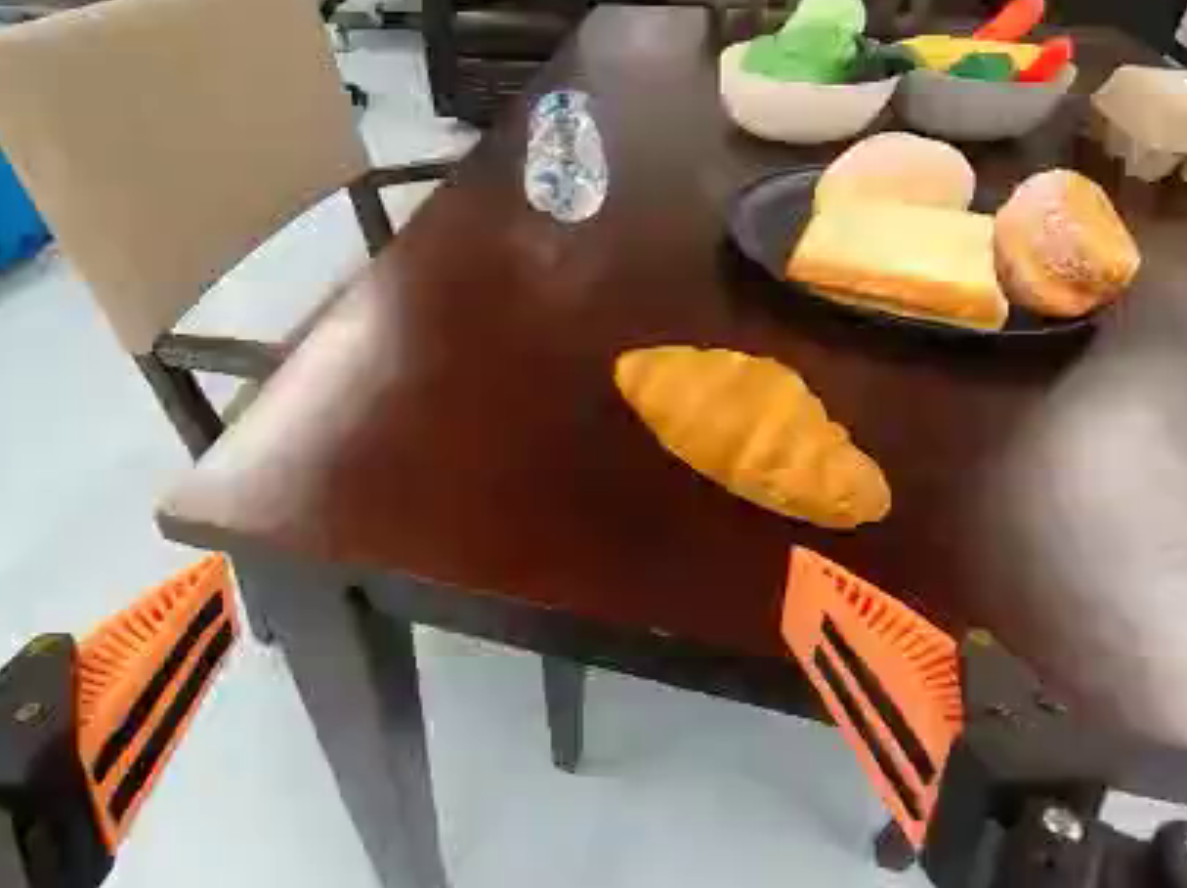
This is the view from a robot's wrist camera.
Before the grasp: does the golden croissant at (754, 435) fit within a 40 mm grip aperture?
No
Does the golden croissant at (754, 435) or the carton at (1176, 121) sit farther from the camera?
carton
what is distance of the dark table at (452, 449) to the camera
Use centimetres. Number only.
34.6
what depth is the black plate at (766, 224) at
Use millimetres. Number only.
523
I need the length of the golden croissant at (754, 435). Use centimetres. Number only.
13.6
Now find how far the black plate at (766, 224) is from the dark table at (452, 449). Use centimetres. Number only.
32.4
